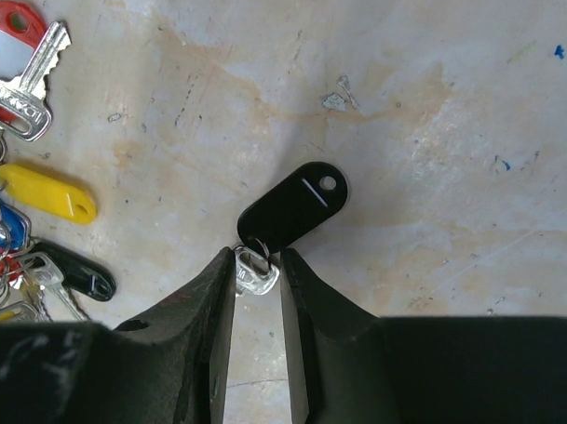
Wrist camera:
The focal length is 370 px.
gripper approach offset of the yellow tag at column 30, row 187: 1.2 inches.
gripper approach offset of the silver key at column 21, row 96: 1.9 inches.
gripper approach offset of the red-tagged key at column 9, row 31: 2.1 inches.
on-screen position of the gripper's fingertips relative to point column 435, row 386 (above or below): Above.
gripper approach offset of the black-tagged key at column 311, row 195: 0.4 inches.
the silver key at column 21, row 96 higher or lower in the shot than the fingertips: Higher.
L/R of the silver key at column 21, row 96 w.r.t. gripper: Left.
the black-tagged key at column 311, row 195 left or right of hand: Right.
